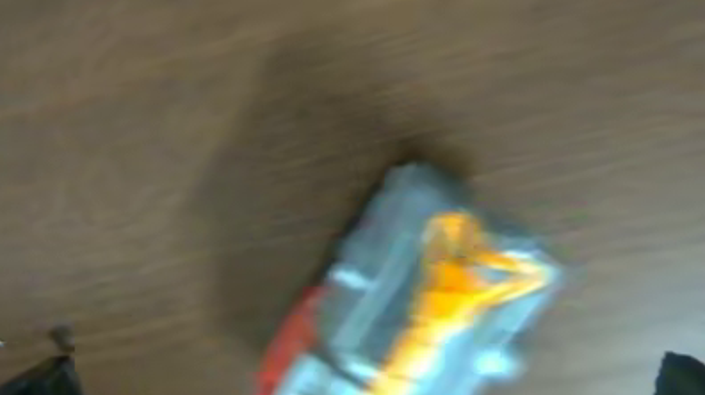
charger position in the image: charger not visible
